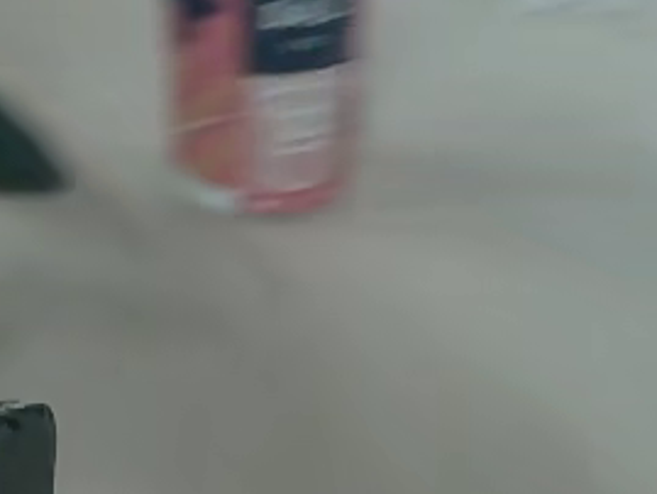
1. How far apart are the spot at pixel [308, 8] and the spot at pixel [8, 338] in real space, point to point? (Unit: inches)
Best guess: 5.1 in.
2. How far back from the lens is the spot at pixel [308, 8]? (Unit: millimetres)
293 mm from the camera.
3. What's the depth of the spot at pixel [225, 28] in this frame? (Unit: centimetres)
Depth: 29.5 cm.
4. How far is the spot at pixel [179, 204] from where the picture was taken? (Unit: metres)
Roughly 0.331 m.
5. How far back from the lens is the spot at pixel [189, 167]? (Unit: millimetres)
330 mm, roughly.
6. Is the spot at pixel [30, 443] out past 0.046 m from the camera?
yes
